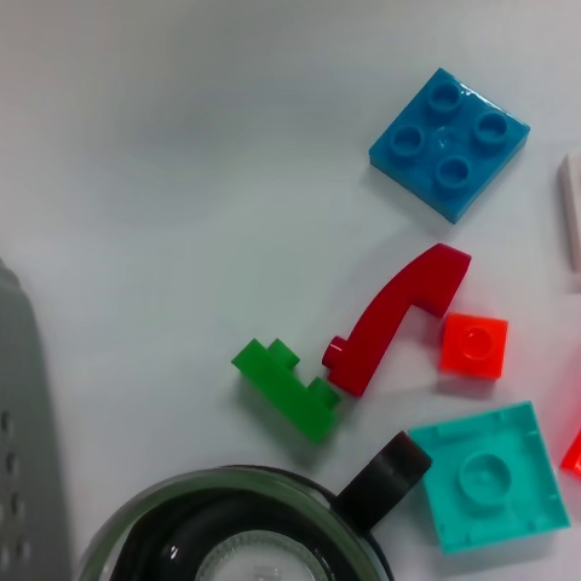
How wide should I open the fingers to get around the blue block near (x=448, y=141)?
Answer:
1.3 inches
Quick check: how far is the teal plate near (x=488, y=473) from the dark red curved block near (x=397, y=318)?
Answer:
1.8 inches
